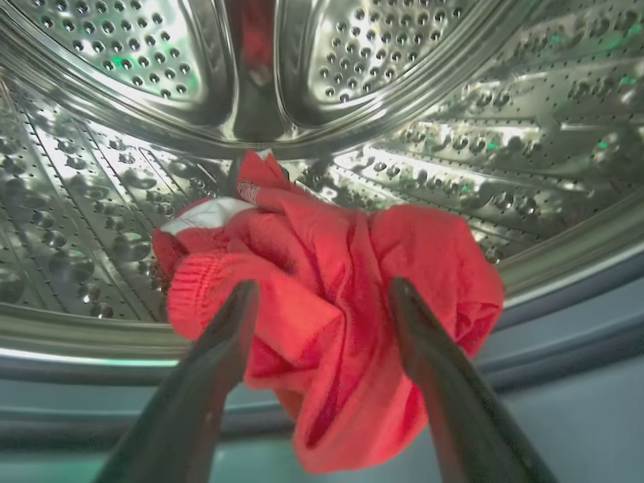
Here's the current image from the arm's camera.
**depth from camera for the point at (19, 392)
Report lengths in inches.**
5.0

**What is the distance between the camera and the point at (83, 408)? Report lengths in inches.**
5.2

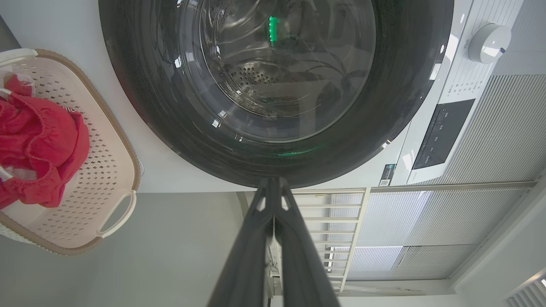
**depth from camera for the basket located at (106, 166)
Report lengths in inches.**
16.4

**What is the distance between the camera and the door located at (141, 98)? Report lengths in inches.**
12.9

